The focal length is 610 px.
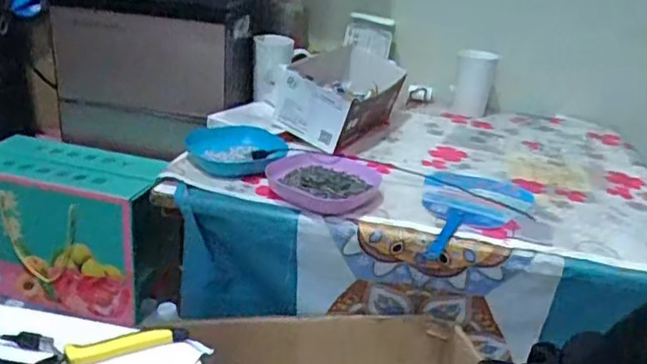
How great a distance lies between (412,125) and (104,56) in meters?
0.536

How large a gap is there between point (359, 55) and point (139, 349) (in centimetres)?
68.9

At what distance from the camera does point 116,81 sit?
1.018 meters

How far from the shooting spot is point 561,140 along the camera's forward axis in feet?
3.509

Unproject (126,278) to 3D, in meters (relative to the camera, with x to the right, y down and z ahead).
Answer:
(-0.309, 0.151, 0.949)

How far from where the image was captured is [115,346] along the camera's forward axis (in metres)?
0.525

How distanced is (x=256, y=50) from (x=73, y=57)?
0.304 meters

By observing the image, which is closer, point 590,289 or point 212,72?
point 590,289

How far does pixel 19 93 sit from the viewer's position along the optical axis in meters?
1.053

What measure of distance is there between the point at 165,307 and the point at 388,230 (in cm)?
50.4

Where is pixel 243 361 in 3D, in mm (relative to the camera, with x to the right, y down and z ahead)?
(-108, 240, 809)

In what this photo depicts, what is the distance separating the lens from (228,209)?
75.9 cm

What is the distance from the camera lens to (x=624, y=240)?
0.756 meters

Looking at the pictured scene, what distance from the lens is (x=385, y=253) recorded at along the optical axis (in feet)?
2.451

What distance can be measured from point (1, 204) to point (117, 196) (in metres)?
0.203

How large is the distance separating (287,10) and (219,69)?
0.216m

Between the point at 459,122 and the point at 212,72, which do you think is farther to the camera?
the point at 459,122

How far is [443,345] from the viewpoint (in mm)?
802

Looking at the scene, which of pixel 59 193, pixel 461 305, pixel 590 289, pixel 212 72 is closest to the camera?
pixel 590 289

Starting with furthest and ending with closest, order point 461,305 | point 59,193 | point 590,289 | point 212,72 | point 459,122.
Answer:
point 459,122 > point 212,72 > point 59,193 > point 461,305 > point 590,289

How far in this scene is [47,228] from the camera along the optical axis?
3.061ft

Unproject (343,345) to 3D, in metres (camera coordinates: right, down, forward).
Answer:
(0.026, 0.218, 0.809)
